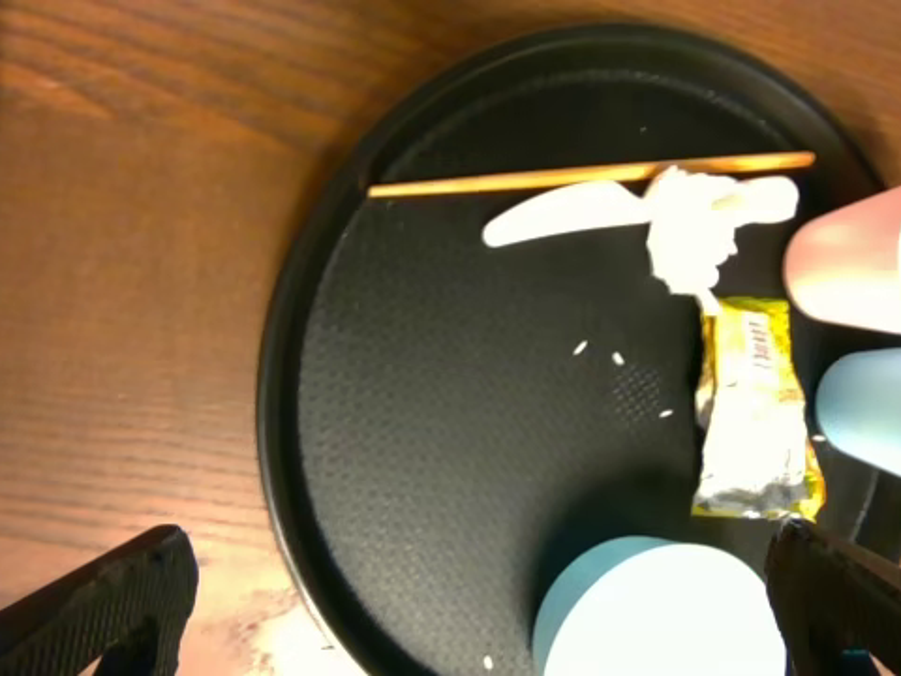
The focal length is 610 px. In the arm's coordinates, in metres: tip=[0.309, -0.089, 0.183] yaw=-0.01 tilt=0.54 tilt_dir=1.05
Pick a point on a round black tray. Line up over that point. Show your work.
Round black tray: pixel (472, 451)
Where the gripper would land: (363, 416)
Offset right in the image ≈ 0.050 m
Offset up in the image ≈ -0.017 m
Image right, in the arm's axes = (cos(yaw), sin(yaw)) = (cos(-0.01), sin(-0.01)) = (1.000, -0.010)
Image up, in the arm's axes = (-sin(yaw), cos(yaw)) = (0.010, 1.000)
Move = offset right × image right + offset up × image up = 0.050 × (1.000, -0.010) + (-0.017) × (0.010, 1.000) = (0.050, -0.018) m
New position = tip + move = (0.309, -0.089) + (0.050, -0.018) = (0.359, -0.107) m
Distance to move = √(0.050² + (-0.018)²) = 0.053 m
Lined up before the move (within 0.02 m)? 0.053 ≥ 0.02, so no
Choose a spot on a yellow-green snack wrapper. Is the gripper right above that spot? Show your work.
Yellow-green snack wrapper: pixel (761, 476)
Where the gripper would land: (363, 416)
Offset right in the image ≈ 0.191 m
Offset up in the image ≈ -0.031 m
Image right, in the arm's axes = (cos(yaw), sin(yaw)) = (cos(-0.01), sin(-0.01)) = (1.000, -0.010)
Image up, in the arm's axes = (-sin(yaw), cos(yaw)) = (0.010, 1.000)
Move = offset right × image right + offset up × image up = 0.191 × (1.000, -0.010) + (-0.031) × (0.010, 1.000) = (0.191, -0.033) m
New position = tip + move = (0.309, -0.089) + (0.191, -0.033) = (0.500, -0.122) m
Distance to move = √(0.191² + (-0.033)²) = 0.194 m
Lined up (within 0.02 m)? 0.194 ≥ 0.02, so no
